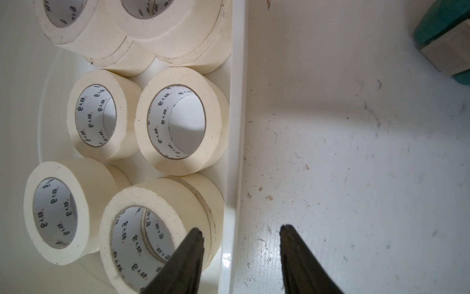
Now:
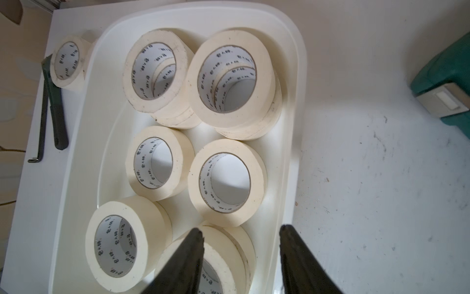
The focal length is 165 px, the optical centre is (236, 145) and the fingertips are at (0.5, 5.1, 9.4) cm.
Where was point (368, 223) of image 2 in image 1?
[357, 218]
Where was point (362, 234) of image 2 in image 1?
[350, 231]
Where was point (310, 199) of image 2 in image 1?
[287, 191]
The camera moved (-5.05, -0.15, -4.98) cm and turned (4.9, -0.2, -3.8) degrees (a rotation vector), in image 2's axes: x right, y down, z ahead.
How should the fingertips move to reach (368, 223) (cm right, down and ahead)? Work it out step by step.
Same point in image 1: (357, 218)
Lens distortion: small
Corrected for the turn = (357, 218) rotated by (-4.9, 0.2, 3.8) degrees = (358, 244)
Disparity in y = 244 - 223 = 21 px
Pixels from centre = 244 - 145 = 99 px
Depth = (focal length · move down - pixels from centre · move ahead) / disparity = (165 · (-0.15) - 99 · (-4.98)) / 21 = (-24.75 - (-493.02)) / 21 = 468.27 / 21 = 22.3 cm
Right of the camera ≈ 17.9 cm
Down from the camera ≈ 9.9 cm
Offset = (right, down, depth) - fingertips = (17.9, 9.9, 22.3) - (0.5, 5.1, 9.4) = (17.4, 4.8, 12.9) cm
Would the fingertips close on that exact spot? no
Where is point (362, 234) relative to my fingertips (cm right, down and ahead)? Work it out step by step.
Same point in image 1: (350, 231)
Lens distortion: small
Corrected for the turn = (350, 231) rotated by (-4.9, 0.2, 3.8) degrees = (350, 258)
Disparity in y = 258 - 234 = 24 px
Pixels from centre = 258 - 145 = 113 px
Depth = (focal length · move down - pixels from centre · move ahead) / disparity = (165 · (-0.15) - 113 · (-4.98)) / 24 = (-24.75 - (-562.74)) / 24 = 537.99 / 24 = 22.4 cm
Right of the camera ≈ 17.2 cm
Down from the camera ≈ 11.3 cm
Offset = (right, down, depth) - fingertips = (17.2, 11.3, 22.4) - (0.5, 5.1, 9.4) = (16.7, 6.2, 13.0) cm
Would the fingertips close on that exact spot? no
